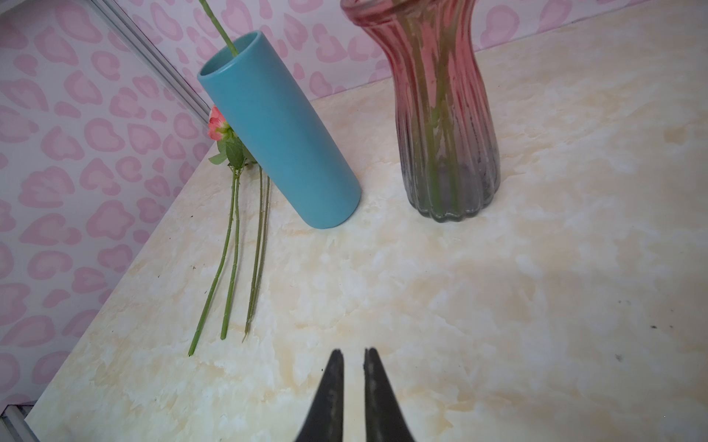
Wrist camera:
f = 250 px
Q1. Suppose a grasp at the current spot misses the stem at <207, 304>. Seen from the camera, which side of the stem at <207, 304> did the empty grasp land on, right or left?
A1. Right

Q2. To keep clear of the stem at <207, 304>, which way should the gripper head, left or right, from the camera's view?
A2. Right

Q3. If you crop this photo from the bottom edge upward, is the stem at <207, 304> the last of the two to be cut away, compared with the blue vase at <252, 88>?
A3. No

